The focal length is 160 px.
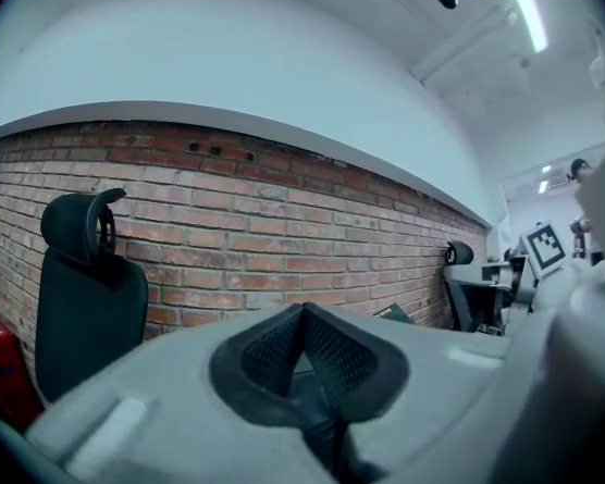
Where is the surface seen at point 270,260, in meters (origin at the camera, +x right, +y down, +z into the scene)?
(-0.099, 0.058, 0.503)

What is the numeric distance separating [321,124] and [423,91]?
1456mm

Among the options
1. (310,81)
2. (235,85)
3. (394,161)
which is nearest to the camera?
(235,85)

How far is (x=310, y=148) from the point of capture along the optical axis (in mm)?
519

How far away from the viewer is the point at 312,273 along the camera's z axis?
552 mm

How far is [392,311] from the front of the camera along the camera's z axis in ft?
1.004

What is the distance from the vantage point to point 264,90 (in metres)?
0.374

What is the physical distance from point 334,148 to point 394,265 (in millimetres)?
579

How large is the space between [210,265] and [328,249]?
385 millimetres

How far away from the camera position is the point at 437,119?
0.905m

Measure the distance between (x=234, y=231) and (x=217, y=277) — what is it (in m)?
0.146

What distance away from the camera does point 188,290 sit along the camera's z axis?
407 mm

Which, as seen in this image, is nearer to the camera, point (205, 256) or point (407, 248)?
point (205, 256)

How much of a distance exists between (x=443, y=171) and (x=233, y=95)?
117.0 cm

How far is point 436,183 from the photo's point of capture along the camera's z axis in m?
0.710

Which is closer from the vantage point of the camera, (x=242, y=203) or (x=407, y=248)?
(x=242, y=203)

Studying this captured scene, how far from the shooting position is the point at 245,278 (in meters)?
0.470

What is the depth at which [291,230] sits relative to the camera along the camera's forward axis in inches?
21.08

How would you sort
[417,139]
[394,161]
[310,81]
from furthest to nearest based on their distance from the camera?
[417,139] > [394,161] > [310,81]

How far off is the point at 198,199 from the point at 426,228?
3.729 ft

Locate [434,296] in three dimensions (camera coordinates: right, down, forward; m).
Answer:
(0.823, 0.359, 0.850)

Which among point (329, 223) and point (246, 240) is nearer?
point (246, 240)

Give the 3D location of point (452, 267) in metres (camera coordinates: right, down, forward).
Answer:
(0.860, 0.164, 0.754)
